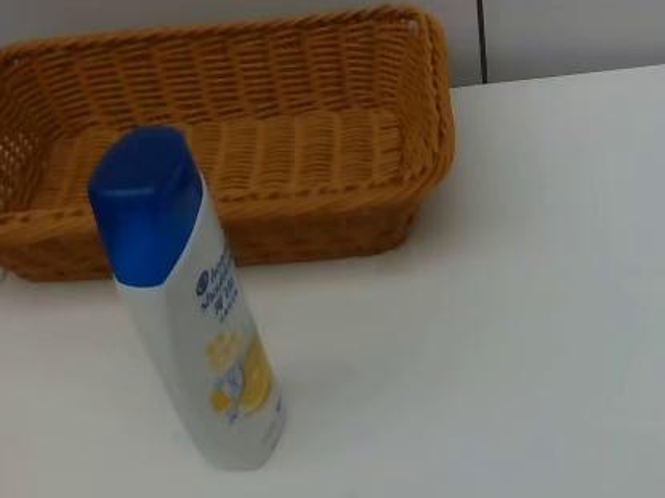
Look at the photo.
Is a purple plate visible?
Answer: Nope
